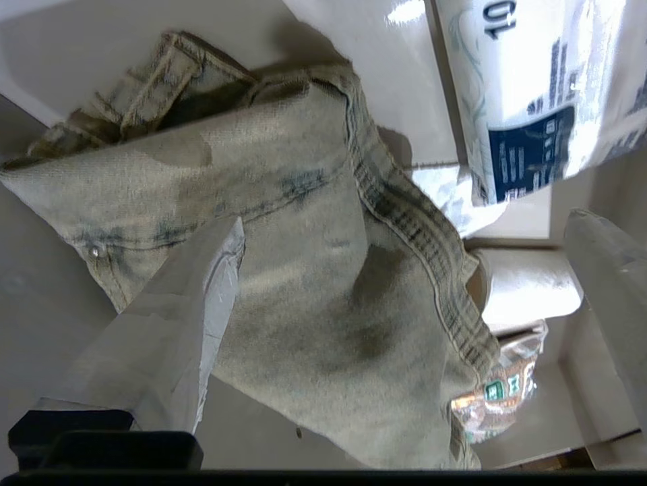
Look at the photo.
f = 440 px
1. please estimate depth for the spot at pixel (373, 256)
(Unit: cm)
21.3 centimeters
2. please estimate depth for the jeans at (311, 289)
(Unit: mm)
199 millimeters
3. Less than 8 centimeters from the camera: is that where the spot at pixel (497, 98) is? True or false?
False
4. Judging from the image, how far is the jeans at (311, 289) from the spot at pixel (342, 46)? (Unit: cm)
10.6 centimeters
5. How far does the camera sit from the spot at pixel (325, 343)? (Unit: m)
0.202 meters
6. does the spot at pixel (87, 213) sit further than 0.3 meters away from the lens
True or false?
False
